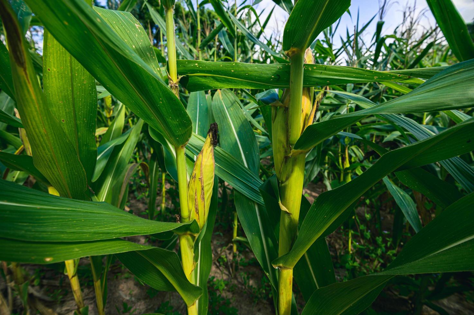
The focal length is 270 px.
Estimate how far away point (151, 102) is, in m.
0.469
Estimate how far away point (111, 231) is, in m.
0.416
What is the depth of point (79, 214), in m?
0.409
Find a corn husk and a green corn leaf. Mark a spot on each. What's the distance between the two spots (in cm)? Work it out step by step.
Corn husk: at (203, 180), depth ≈ 53.8 cm
Green corn leaf: at (275, 75), depth ≈ 57.0 cm
Difference in the image plane ≈ 26.4 cm
Depth difference = 57.0 − 53.8 = 3.2 cm
Total distance = √(difference in the image plane² + depth difference²) = √(26.4² + 3.2²) = 26.6 cm
